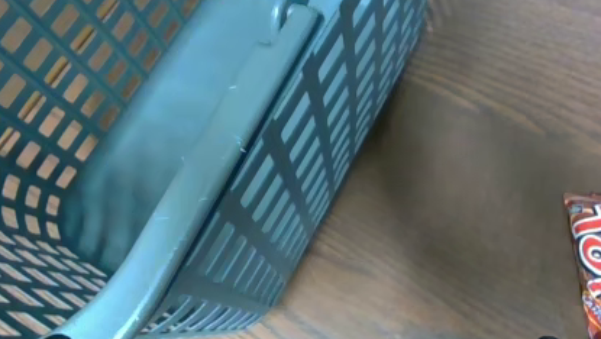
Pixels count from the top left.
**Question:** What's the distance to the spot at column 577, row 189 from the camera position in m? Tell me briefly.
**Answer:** Roughly 0.388 m from the viewpoint.

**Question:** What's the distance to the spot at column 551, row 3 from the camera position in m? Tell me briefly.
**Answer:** Roughly 0.466 m from the viewpoint.

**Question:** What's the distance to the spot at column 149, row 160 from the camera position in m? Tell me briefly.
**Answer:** Roughly 0.449 m from the viewpoint.

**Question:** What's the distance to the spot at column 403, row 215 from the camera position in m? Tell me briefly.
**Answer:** Roughly 0.406 m from the viewpoint.

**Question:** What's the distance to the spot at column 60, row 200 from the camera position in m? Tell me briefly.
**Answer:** Roughly 0.436 m from the viewpoint.

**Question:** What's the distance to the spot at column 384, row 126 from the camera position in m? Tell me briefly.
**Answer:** Roughly 0.444 m from the viewpoint.

